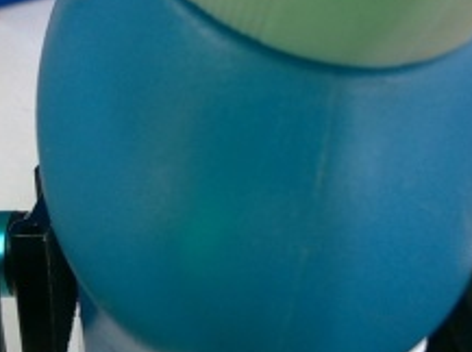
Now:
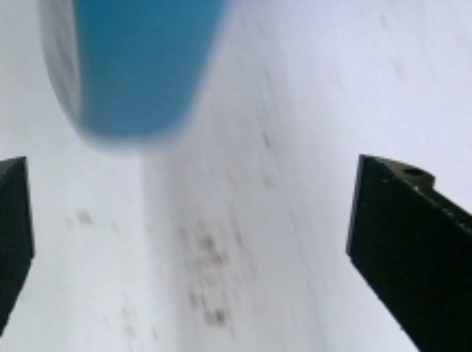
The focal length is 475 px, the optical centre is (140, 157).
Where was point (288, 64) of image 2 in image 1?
hidden
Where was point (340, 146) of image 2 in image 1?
hidden
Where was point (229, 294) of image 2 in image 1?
hidden
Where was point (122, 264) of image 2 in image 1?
hidden
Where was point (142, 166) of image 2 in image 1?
hidden
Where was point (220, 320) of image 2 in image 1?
hidden
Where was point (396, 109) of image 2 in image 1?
hidden
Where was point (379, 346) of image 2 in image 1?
hidden
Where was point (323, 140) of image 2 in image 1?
hidden
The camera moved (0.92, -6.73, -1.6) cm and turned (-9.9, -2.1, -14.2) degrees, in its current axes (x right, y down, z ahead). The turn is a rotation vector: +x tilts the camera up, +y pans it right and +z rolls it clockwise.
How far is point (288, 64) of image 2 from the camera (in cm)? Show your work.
In image 1: hidden, so can't triangulate
Depth by eye ≈ 35.4 cm
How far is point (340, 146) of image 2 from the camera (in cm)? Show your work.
In image 1: hidden, so can't triangulate
Depth by eye ≈ 33.3 cm
